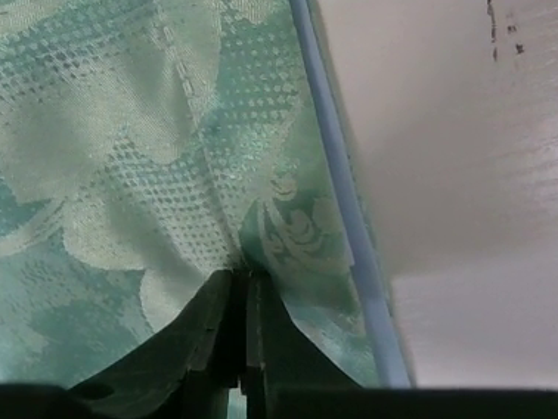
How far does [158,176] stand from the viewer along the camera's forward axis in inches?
5.28

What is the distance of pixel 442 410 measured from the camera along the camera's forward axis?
0.108 feet

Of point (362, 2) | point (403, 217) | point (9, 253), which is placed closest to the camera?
point (362, 2)

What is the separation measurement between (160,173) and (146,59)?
2.7 centimetres

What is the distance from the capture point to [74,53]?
4.79 inches

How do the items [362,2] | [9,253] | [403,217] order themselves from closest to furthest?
[362,2]
[403,217]
[9,253]

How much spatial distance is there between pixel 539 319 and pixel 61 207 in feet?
0.392

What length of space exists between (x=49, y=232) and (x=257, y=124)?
66 mm

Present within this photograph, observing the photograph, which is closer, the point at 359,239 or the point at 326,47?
the point at 326,47

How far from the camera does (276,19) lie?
0.368 ft

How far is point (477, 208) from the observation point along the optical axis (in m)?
0.126

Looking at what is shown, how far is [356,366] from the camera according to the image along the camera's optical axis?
15.3cm

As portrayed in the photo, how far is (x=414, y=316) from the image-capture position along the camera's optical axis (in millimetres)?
144

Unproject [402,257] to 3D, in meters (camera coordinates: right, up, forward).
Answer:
(0.029, -0.011, 0.136)

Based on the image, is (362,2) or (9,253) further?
(9,253)

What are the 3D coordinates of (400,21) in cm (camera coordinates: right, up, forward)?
(2.3, 3.5, 10.9)

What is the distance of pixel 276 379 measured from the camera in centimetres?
8.0

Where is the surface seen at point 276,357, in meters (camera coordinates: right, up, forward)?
(0.000, -0.023, 0.089)

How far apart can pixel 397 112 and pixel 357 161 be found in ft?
0.045

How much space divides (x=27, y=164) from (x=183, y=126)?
43 millimetres

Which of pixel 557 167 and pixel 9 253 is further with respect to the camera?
pixel 9 253

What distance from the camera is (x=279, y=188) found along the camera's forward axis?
0.131 meters

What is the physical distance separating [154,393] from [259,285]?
5.9 centimetres
